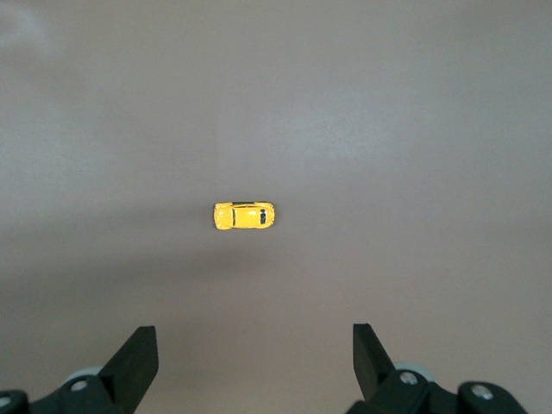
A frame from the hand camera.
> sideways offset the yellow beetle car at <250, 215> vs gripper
left 3.1 cm
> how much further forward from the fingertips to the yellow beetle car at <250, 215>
39.7 cm
